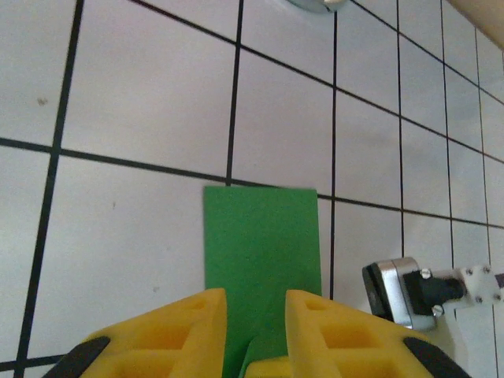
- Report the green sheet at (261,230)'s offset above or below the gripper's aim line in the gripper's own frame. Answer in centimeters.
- 5.0 centimeters down
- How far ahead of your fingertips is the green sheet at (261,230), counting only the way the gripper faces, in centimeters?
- Approx. 11.5 centimeters
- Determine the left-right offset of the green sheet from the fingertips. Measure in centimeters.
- 0.6 centimeters to the right
